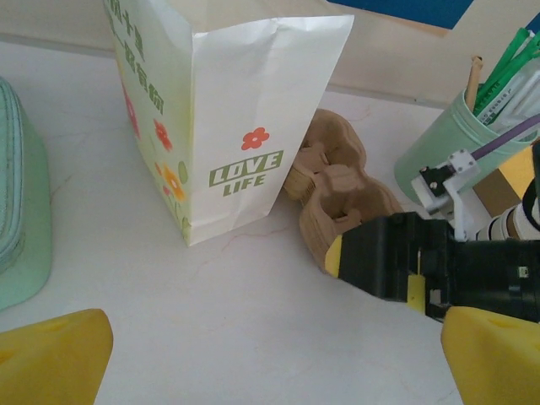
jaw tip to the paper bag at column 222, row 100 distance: 15.9 centimetres
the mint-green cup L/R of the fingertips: right
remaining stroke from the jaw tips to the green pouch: 18.6 centimetres
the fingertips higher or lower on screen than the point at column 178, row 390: higher
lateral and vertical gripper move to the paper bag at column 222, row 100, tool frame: left by 3.4 centimetres and up by 3.8 centimetres
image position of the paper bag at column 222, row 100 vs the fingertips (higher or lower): higher
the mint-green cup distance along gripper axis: 33.7 centimetres
